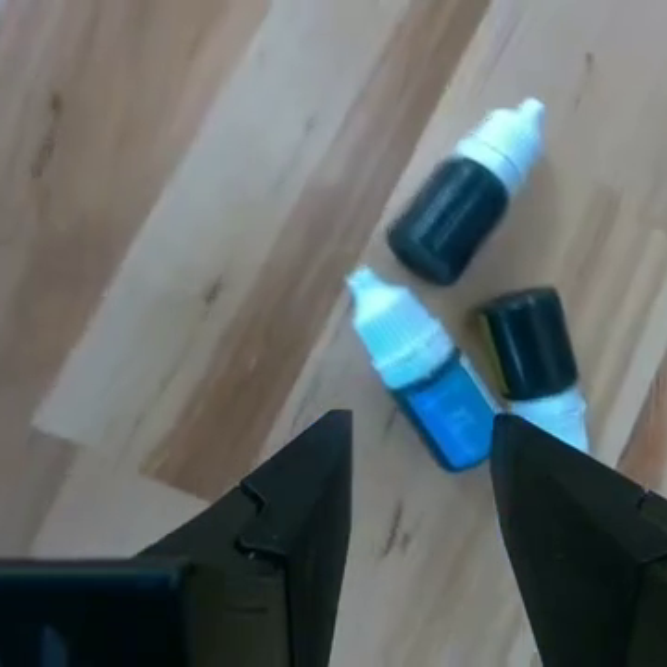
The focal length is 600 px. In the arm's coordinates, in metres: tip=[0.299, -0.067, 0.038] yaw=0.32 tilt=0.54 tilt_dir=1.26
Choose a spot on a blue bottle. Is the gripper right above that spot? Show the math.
Blue bottle: pixel (421, 373)
Spot straight below the gripper: (374, 430)
Offset right in the picture ≈ 0.005 m
Offset up in the picture ≈ 0.013 m
Picture right, in the arm's axes = (cos(yaw), sin(yaw)) = (cos(0.32), sin(0.32)) = (0.949, 0.315)
Picture up, in the arm's axes = (-sin(yaw), cos(yaw)) = (-0.315, 0.949)
Move = offset right × picture right + offset up × picture up = 0.005 × (0.949, 0.315) + 0.013 × (-0.315, 0.949) = (0.001, 0.014) m
New position = tip + move = (0.299, -0.067) + (0.001, 0.014) = (0.300, -0.053) m
Distance to move = √(0.001² + 0.014²) = 0.014 m
Lined up (within 0.02 m)? 0.014 < 0.02, so yes
